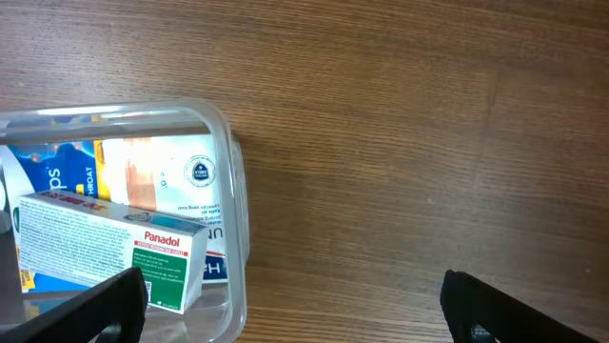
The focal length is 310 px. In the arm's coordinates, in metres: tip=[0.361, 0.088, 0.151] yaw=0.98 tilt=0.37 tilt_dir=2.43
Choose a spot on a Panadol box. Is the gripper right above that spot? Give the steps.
Panadol box: at (115, 243)
Where the gripper would land: (293, 199)
Offset right in the picture ≈ -0.108 m
Offset up in the picture ≈ -0.015 m
Picture right, in the arm's axes = (cos(yaw), sin(yaw)) = (cos(0.98), sin(0.98)) = (0.557, 0.830)
Picture up, in the arm's axes = (-sin(yaw), cos(yaw)) = (-0.830, 0.557)
Move = offset right * picture right + offset up * picture up = -0.108 * (0.557, 0.830) + (-0.015) * (-0.830, 0.557) = (-0.048, -0.098) m
Goal = tip + move = (0.361, 0.088) + (-0.048, -0.098) = (0.313, -0.010) m
Length of the move = sqrt((-0.048)^2 + (-0.098)^2) = 0.109 m
Lined up (within 0.02 m)? 0.109 >= 0.02, so no
